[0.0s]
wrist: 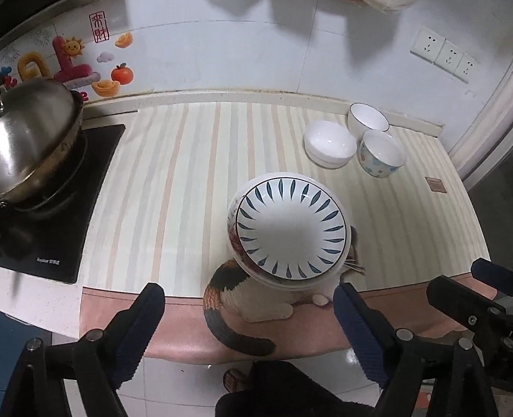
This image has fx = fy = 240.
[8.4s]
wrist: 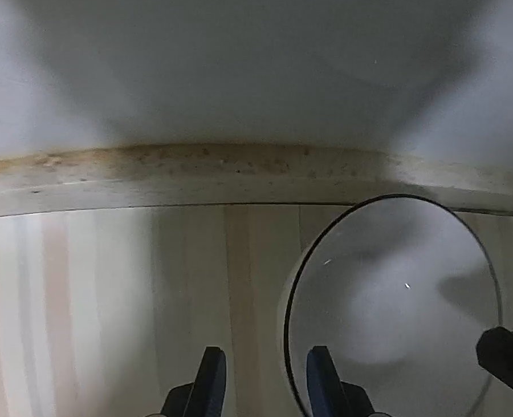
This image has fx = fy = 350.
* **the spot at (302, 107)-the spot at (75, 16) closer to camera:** the spot at (75, 16)
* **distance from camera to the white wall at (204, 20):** 9.1 centimeters
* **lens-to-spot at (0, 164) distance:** 13.6 centimeters
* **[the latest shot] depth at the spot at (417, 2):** 7.9 centimeters
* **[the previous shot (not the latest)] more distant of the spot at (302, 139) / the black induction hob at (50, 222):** the spot at (302, 139)
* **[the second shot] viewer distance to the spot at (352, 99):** 13.6 centimeters
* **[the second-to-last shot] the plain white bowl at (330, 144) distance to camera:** 48.8 centimeters
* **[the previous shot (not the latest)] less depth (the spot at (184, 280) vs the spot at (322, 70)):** the spot at (184, 280)
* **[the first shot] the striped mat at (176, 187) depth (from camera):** 43.1 centimeters
